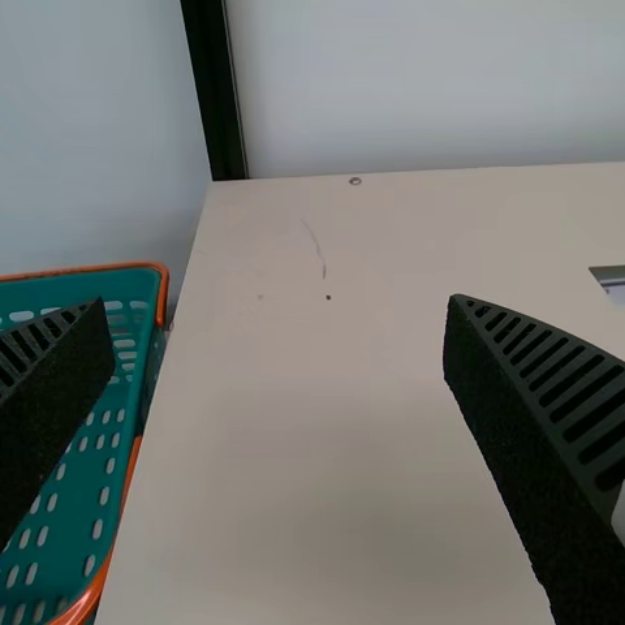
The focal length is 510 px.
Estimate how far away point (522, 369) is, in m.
0.09
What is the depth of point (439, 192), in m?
0.56
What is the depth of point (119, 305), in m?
0.56
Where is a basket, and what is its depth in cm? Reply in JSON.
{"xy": [47, 573], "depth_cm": 47.9}
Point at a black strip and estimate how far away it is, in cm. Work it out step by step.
Pixel: (215, 90)
Edges: (197, 92), (233, 86)
Size in the image = sqrt((233 - 197)**2 + (92 - 86)**2) = 36 px
True size ~ 3.8 cm
Distance = focal length * true size / size in the image = 510 * 3.8 / 36 = 53.8 cm
